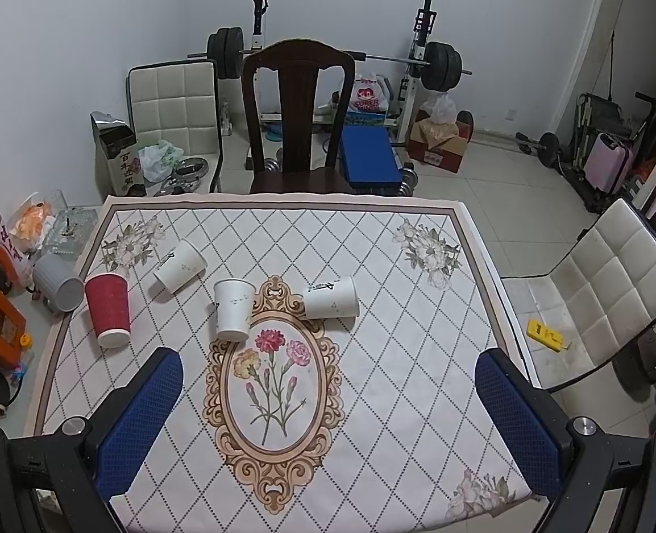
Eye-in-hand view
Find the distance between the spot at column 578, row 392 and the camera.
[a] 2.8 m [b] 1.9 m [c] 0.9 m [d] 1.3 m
d
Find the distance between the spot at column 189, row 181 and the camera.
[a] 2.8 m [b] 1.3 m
b
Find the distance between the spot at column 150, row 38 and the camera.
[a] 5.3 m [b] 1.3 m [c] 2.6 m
b
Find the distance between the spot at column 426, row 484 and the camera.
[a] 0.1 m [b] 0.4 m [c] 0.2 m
b
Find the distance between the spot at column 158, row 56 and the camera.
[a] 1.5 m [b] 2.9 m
a
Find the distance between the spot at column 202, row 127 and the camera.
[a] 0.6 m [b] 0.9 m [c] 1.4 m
c
